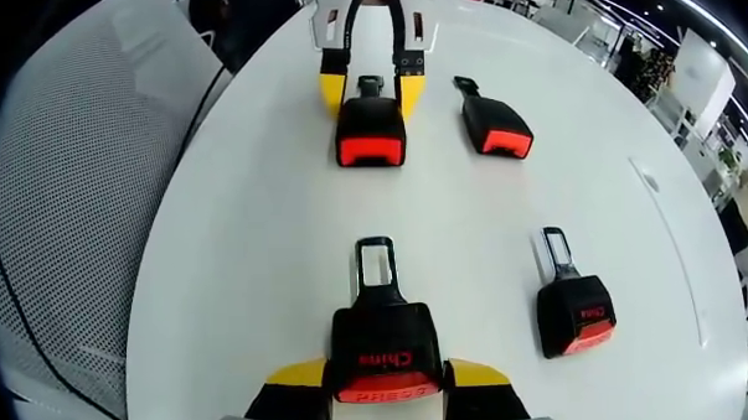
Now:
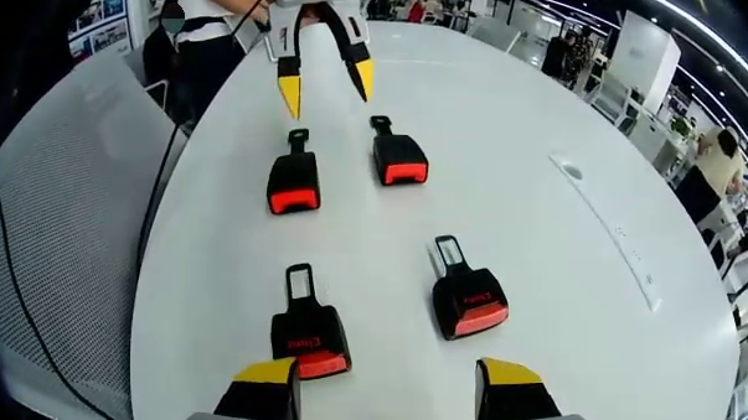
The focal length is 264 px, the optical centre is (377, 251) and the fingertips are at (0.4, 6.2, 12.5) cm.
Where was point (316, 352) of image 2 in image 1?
[404, 373]
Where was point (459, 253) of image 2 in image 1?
[567, 251]
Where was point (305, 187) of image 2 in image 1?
[388, 136]
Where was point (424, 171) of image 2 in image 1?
[527, 146]
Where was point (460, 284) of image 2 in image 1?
[573, 292]
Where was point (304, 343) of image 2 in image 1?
[387, 359]
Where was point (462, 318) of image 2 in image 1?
[577, 336]
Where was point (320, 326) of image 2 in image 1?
[412, 334]
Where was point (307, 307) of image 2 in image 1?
[386, 302]
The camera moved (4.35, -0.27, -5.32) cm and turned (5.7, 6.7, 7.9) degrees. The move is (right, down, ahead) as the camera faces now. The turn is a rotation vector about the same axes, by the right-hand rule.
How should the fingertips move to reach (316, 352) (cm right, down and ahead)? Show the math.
In image 1: (404, 373)
Lens distortion: too large to triangulate
Estimated depth ≈ 15.2 cm
Right of the camera ≈ -3.7 cm
Down from the camera ≈ 6.2 cm
Offset = (right, down, depth) - fingertips = (-3.7, 6.2, 15.2) - (0.4, 6.2, 12.5) = (-4.1, 0.0, 2.7) cm
Would the fingertips close on that exact spot? no
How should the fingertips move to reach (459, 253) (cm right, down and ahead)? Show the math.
In image 1: (567, 251)
Lens distortion: too large to triangulate
Estimated depth ≈ 22.2 cm
Right of the camera ≈ 7.2 cm
Down from the camera ≈ 0.1 cm
Offset = (right, down, depth) - fingertips = (7.2, 0.1, 22.2) - (0.4, 6.2, 12.5) = (6.8, -6.1, 9.7) cm
Would the fingertips close on that exact spot? no
